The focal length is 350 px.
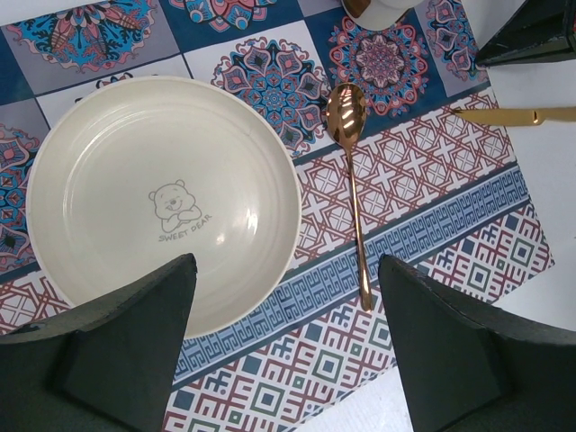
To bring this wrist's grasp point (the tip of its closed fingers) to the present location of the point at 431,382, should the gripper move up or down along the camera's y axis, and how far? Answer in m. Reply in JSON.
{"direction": "down", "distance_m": 0.026}

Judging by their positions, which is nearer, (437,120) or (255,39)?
(255,39)

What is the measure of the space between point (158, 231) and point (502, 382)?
269 mm

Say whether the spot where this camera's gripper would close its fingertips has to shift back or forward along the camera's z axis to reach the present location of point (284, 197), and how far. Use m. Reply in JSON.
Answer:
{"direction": "forward", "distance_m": 0.153}

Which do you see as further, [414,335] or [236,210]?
[236,210]

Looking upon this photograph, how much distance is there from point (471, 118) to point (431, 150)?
5.9 cm

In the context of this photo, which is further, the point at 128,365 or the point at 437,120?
the point at 437,120

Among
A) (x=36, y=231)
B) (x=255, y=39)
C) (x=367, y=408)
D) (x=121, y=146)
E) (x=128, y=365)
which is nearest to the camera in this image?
(x=128, y=365)

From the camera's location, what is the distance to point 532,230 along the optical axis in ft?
1.286

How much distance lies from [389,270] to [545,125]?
1.257 feet

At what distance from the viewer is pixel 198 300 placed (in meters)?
0.294

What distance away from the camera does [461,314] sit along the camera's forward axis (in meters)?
0.083

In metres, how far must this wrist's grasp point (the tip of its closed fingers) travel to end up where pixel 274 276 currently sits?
0.146

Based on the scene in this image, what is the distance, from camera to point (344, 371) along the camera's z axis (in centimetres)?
33.5

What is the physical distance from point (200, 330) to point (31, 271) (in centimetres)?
13.7

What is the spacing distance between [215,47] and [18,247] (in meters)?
0.226

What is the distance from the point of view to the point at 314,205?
0.328 meters

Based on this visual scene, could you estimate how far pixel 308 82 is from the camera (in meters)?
0.325

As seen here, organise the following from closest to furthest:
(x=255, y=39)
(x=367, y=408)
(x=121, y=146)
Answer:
(x=121, y=146) → (x=255, y=39) → (x=367, y=408)

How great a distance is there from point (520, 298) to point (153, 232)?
39.0cm

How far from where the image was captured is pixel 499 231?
0.382 m

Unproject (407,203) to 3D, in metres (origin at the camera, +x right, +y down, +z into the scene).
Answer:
(0.117, -0.018, 0.353)

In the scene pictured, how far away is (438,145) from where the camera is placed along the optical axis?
36.1 centimetres

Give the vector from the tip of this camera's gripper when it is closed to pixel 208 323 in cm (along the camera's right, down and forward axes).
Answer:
(-6.3, 6.4, 13.1)

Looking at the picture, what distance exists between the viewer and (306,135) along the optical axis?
325 mm

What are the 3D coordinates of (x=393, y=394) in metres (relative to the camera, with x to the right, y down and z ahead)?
(0.103, 0.172, 0.349)

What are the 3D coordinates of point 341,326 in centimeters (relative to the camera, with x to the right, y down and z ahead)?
(4.9, 9.9, 33.5)
